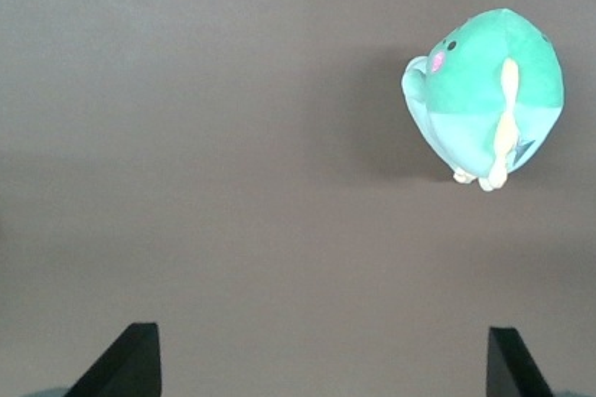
tool-frame move to the green plush toy located at (485, 94): 9.7 cm to the right, 6.2 cm up, 23.4 cm forward
